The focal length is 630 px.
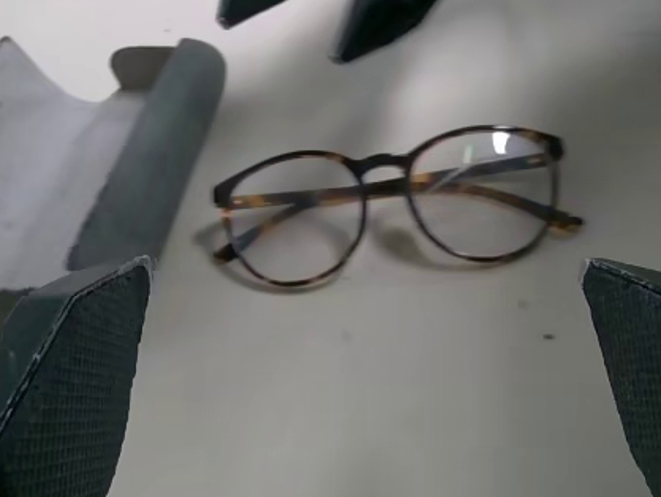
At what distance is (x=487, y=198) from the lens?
0.233m

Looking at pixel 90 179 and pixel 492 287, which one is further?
pixel 90 179

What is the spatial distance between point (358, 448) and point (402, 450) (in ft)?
0.040

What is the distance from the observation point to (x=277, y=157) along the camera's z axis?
27.1cm

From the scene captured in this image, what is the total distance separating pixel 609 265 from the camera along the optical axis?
0.318 ft

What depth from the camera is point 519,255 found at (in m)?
0.214

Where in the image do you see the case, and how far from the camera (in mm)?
[22, 197], 280 mm

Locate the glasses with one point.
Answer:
(383, 162)

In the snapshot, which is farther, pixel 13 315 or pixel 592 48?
pixel 592 48

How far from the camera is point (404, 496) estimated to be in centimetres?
16.7

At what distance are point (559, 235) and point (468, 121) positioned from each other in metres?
0.071

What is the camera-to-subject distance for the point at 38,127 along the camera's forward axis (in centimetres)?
31.4

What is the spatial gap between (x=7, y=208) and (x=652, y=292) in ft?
0.884

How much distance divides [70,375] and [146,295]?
0.031m

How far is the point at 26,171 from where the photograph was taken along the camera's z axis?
29.2 cm

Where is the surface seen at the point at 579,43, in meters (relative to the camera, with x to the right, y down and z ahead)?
(0.115, -0.095, 0.288)

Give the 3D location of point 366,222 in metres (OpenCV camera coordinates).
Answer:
(0.013, -0.010, 0.237)

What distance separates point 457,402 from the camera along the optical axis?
0.596 feet

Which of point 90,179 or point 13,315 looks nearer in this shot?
point 13,315
